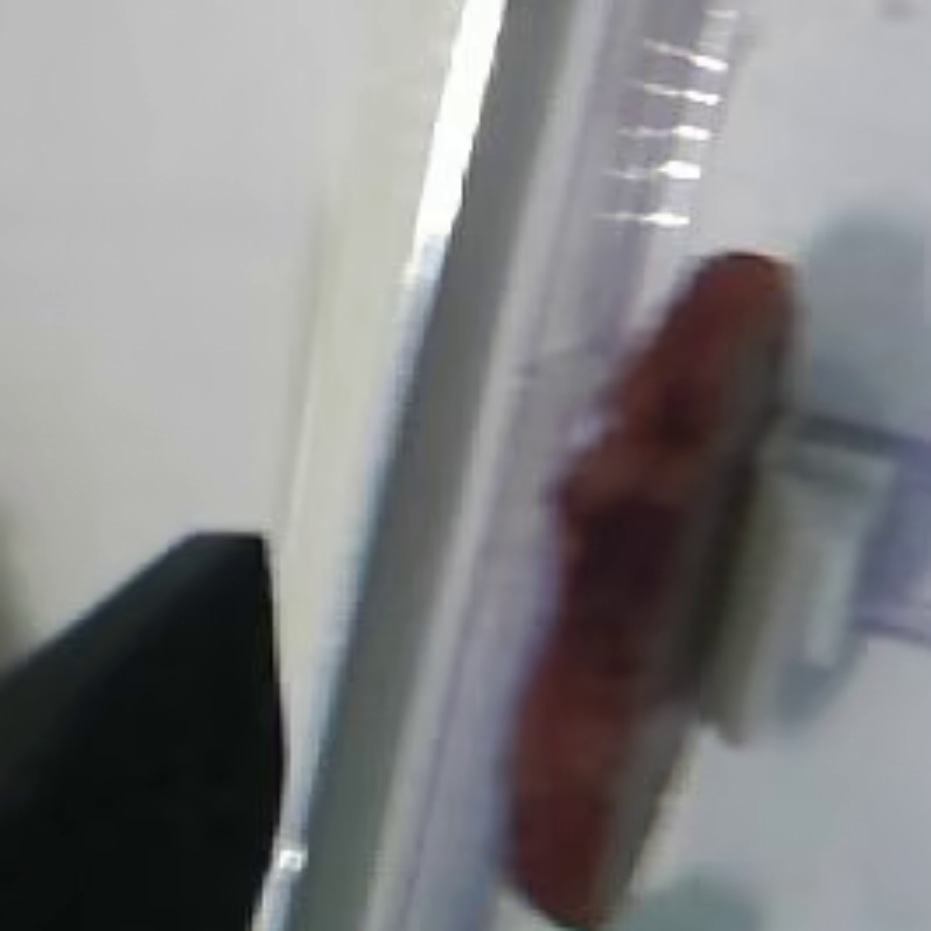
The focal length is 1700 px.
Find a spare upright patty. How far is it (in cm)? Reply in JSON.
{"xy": [649, 596], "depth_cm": 19.8}
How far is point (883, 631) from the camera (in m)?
0.29
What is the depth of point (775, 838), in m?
0.30
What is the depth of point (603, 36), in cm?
28.5
